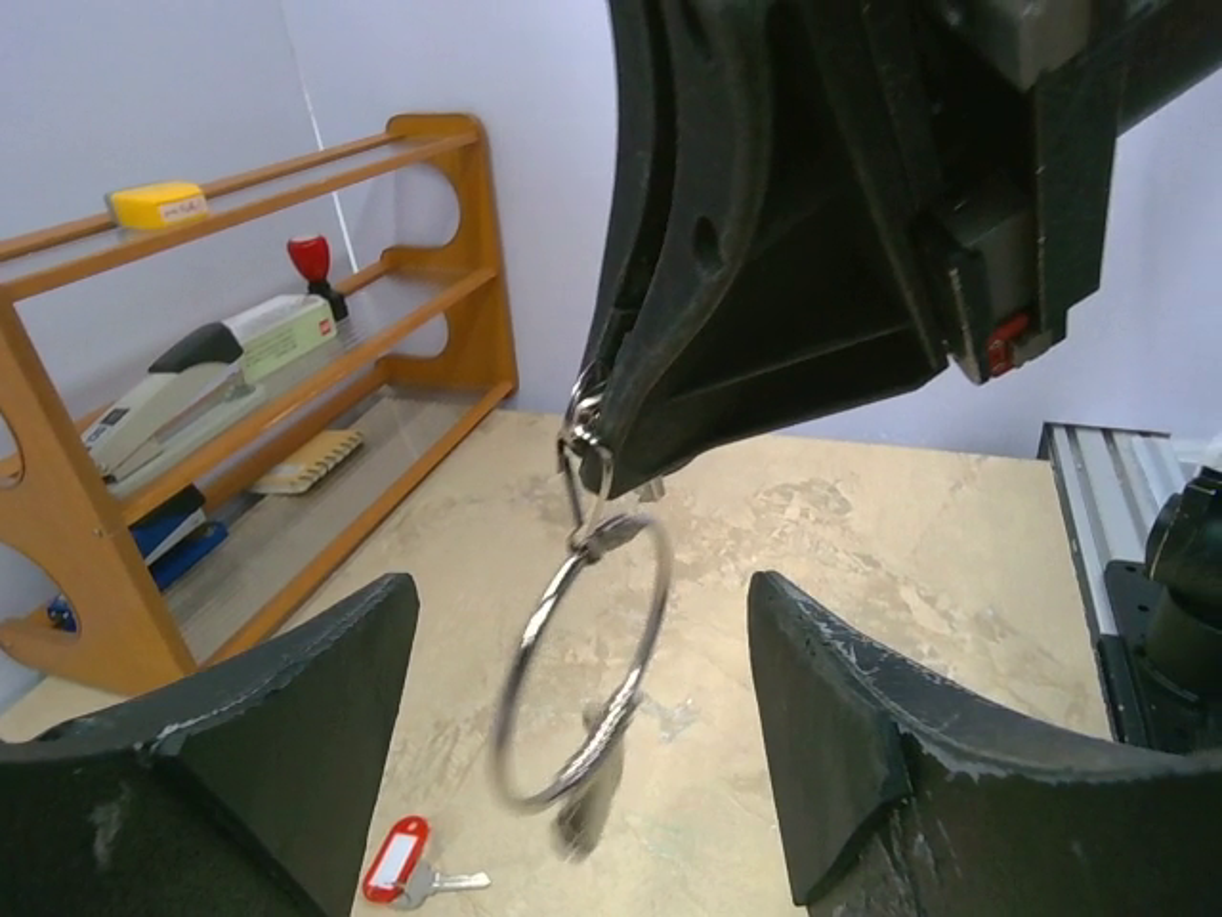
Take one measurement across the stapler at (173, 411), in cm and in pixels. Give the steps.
Real span ≈ 5.5 cm
Endpoints: (147, 374), (197, 446)
Span in the image = √((197 − 147)² + (446 − 374)²) = 88 px
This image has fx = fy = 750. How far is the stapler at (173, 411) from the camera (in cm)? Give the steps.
Distance from the camera = focal length × real span ÷ span in the image = 750 × 5.5 ÷ 88 = 46.9 cm
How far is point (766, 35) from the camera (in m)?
0.074
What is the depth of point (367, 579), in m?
0.603
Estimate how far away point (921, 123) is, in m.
0.090
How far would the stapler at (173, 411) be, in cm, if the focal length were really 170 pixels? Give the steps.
Distance from the camera = focal length × real span ÷ span in the image = 170 × 5.5 ÷ 88 = 10.6 cm
